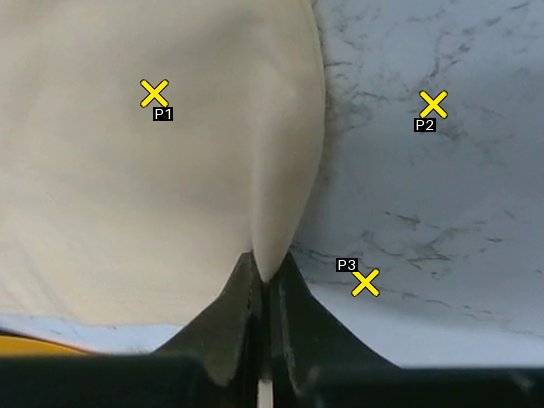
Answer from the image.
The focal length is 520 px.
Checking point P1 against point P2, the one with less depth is point P2.
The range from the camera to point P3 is 14cm.
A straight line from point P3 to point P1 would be 7cm long.
